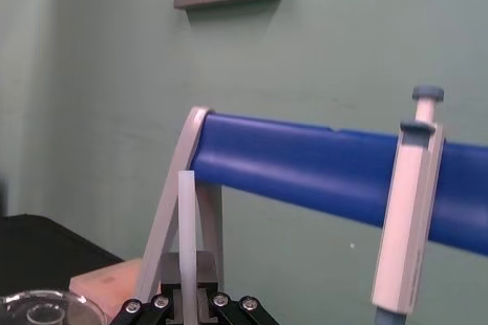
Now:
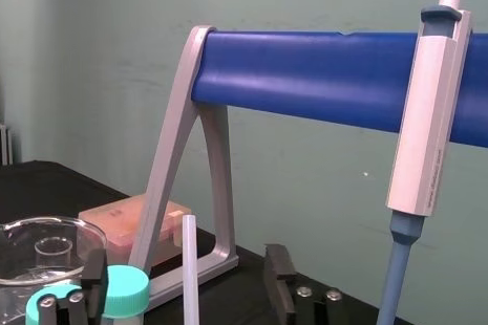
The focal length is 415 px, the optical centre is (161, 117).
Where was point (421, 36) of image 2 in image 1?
[400, 145]
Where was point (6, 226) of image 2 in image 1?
[7, 299]
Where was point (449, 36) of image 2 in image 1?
[425, 147]
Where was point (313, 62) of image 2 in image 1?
[304, 153]
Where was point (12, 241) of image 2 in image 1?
[11, 314]
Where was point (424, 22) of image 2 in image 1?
[403, 132]
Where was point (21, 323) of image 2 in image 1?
out of view
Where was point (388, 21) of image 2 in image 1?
[372, 100]
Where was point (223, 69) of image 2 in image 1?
[220, 151]
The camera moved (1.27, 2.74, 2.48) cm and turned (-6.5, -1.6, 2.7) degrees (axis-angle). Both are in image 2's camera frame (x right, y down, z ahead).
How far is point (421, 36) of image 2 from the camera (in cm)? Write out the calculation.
Match in image 1: (400, 145)
Lens distortion: small
Corrected for the turn = (400, 145) rotated by (6.5, 1.6, -2.7) degrees = (416, 86)
Parallax in y = 86 - 36 = 50 px
Pixels from centre = 86 - 117 = -31 px
Depth = (focal length * move down - pixels from centre * move ahead) / parallax = (415 * 2.74 - (-31) * 2.48) / 50 = (1137.1 - (-76.88)) / 50 = 1213.98 / 50 = 24.3 cm
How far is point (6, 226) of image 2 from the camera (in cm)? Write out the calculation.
Match in image 1: (7, 299)
Lens distortion: small
Corrected for the turn = (7, 299) rotated by (6.5, 1.6, -2.7) degrees = (33, 250)
Parallax in x = 33 - 6 = 27 px
Pixels from centre = 33 - 161 = -128 px
Depth = (focal length * move right - pixels from centre * move ahead) / parallax = (415 * 1.27 - (-128) * 2.48) / 27 = (527.05 - (-317.44)) / 27 = 844.49 / 27 = 31.3 cm
